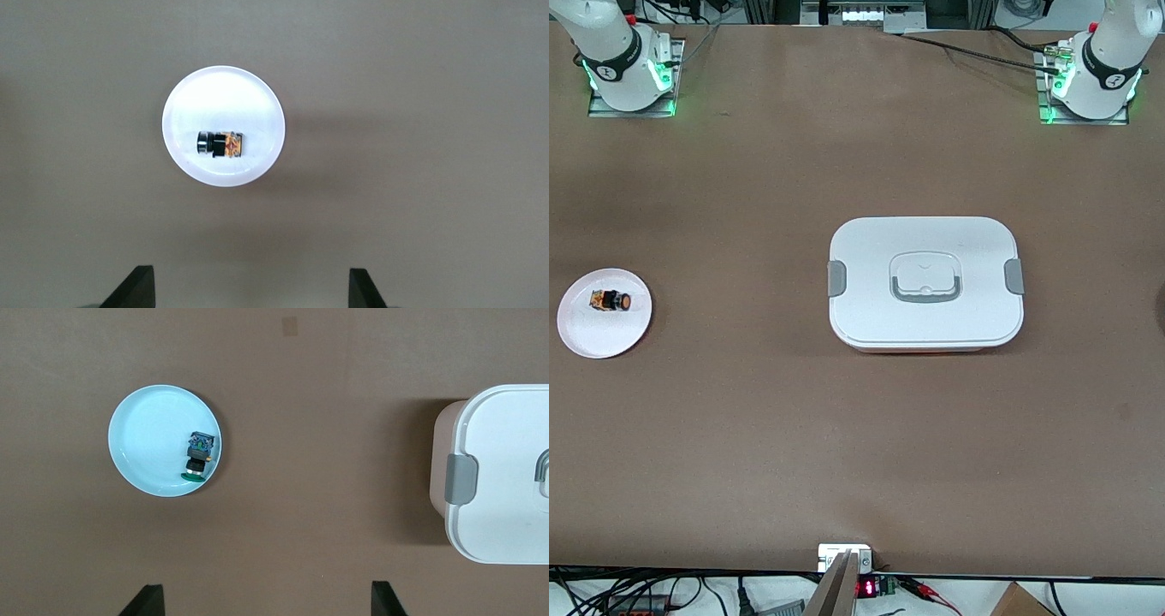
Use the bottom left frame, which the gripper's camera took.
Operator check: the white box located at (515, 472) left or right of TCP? right
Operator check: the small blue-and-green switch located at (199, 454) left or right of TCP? left
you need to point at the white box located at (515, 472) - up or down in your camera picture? up
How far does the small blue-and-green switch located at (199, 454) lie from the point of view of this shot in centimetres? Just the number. 55.9
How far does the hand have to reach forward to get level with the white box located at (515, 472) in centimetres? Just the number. 27.9
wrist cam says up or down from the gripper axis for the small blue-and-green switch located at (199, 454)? up
